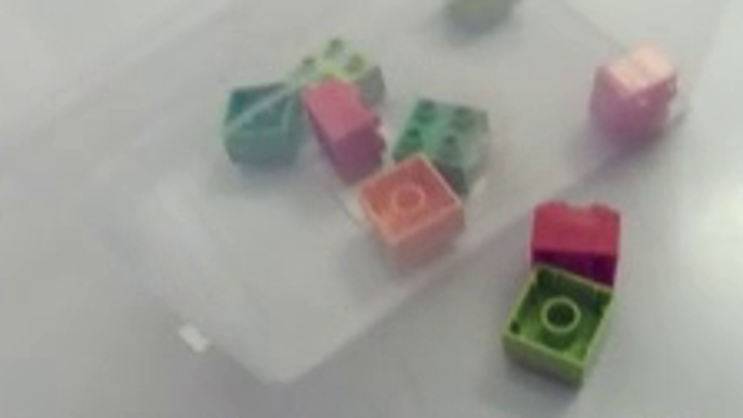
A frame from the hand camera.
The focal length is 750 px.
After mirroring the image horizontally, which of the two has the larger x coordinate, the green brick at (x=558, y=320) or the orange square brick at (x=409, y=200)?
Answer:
The orange square brick
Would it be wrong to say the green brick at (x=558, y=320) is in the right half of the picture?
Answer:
No
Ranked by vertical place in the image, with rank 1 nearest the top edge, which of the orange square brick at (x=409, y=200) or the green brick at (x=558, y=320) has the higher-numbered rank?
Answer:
The green brick
